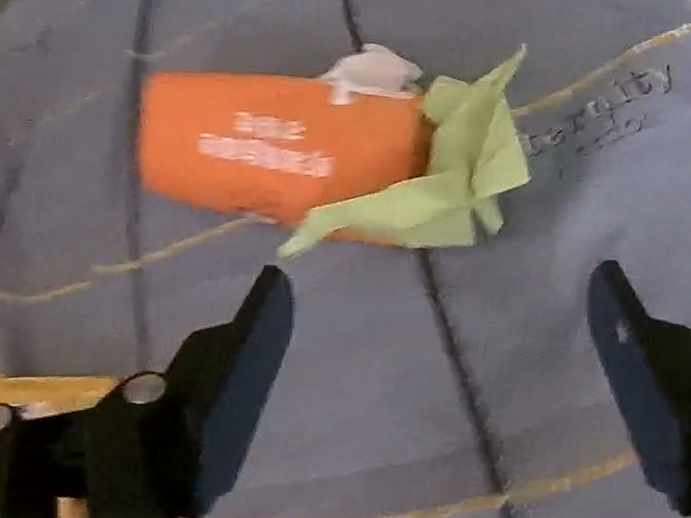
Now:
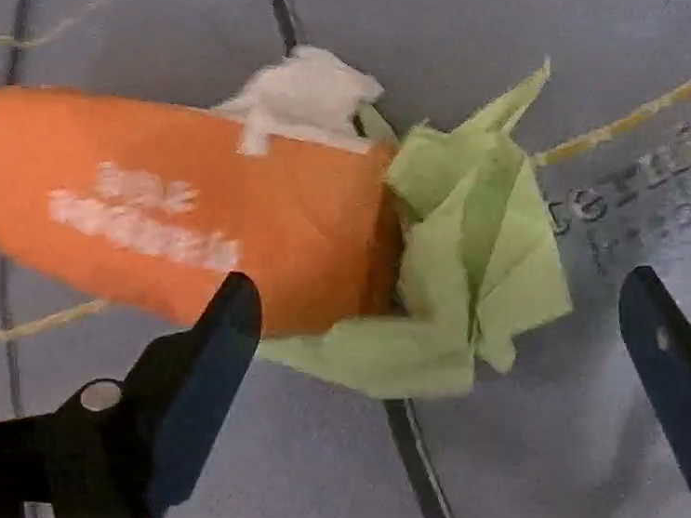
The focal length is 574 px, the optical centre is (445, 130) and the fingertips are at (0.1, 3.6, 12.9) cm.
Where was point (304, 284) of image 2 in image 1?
[372, 176]
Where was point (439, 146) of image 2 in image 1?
[450, 86]
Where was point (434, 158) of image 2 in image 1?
[447, 93]
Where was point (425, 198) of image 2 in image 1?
[441, 115]
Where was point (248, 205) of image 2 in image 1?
[338, 134]
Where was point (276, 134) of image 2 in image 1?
[356, 91]
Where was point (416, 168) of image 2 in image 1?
[436, 99]
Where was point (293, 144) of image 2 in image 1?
[367, 97]
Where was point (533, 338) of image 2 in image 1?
[516, 213]
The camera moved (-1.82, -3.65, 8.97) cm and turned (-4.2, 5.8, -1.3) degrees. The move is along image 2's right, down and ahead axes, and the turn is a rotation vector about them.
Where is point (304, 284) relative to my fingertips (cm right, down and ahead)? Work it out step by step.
Same point in image 1: (372, 176)
Lens distortion: small
With the camera's turn undone = (372, 176) rotated by (4.2, -5.8, 1.3) degrees = (312, 132)
Parallax in y = 132 - 284 = -152 px
Pixels from centre = 132 - 130 = 2 px
Depth = (focal length × move down - pixels from centre × move ahead) / parallax = (574 × (-3.65) - 2 × 8.97) / (-152) = (-2095.1 - 17.94) / (-152) = -2113.04 / (-152) = 13.9 cm
Right of the camera ≈ -3.6 cm
Down from the camera ≈ 3.9 cm
From the fingertips = (right, down, depth) - fingertips = (-3.6, 3.9, 13.9) - (0.1, 3.6, 12.9) = (-3.7, 0.3, 1.0) cm
Would closing now pinch that exact spot? maybe
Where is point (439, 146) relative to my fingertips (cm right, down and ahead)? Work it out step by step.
Same point in image 1: (450, 86)
Lens distortion: small
With the camera's turn undone = (450, 86) rotated by (4.2, -5.8, 1.3) degrees = (393, 43)
Parallax in y = 43 - 146 = -103 px
Pixels from centre = 43 - 130 = -87 px
Depth = (focal length × move down - pixels from centre × move ahead) / parallax = (574 × (-3.65) - (-87) × 8.97) / (-103) = (-2095.1 - (-780.39)) / (-103) = -1314.71 / (-103) = 12.8 cm
Right of the camera = (x - centre x) × depth / focal length = (439 - 445) × 12.8 / 574 = -0.1 cm
Down from the camera = (y - centre y) × depth / focal length = (146 - 130) × 12.8 / 574 = 0.4 cm
From the fingertips = (right, down, depth) - fingertips = (-0.1, 0.4, 12.8) - (0.1, 3.6, 12.9) = (-0.2, -3.2, -0.1) cm
Would closing now pinch that exact spot? no
